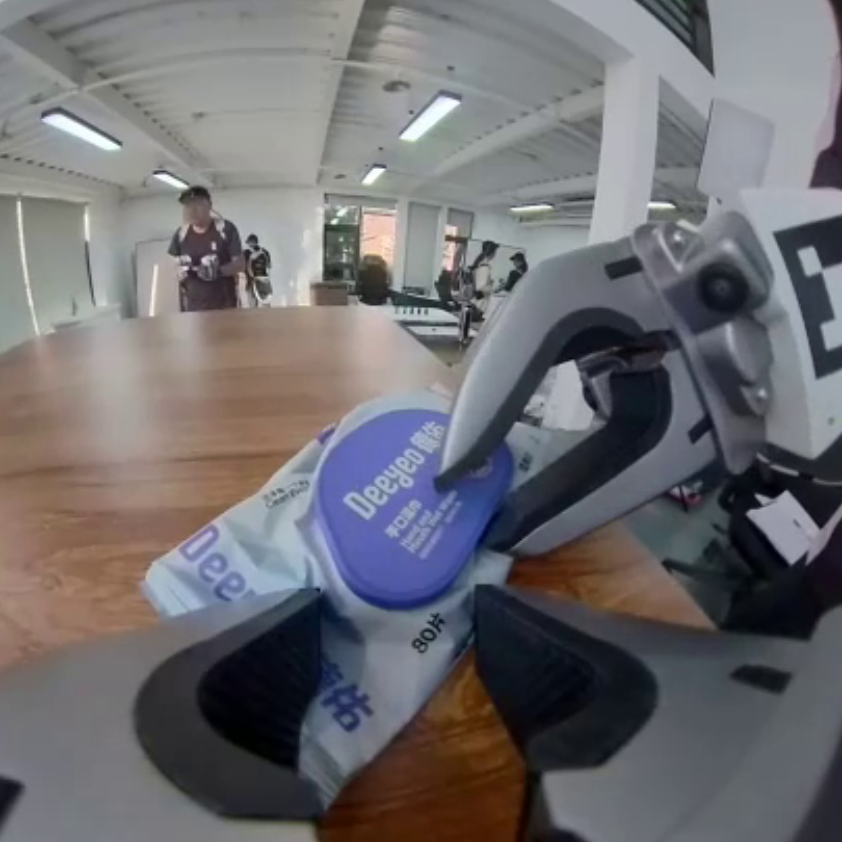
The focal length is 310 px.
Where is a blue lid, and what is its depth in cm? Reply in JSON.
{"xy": [402, 539], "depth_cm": 10.9}
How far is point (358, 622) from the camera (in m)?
0.093
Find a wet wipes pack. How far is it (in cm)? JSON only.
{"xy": [352, 520], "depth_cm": 11.3}
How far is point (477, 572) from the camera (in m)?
0.109
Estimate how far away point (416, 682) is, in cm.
8.1
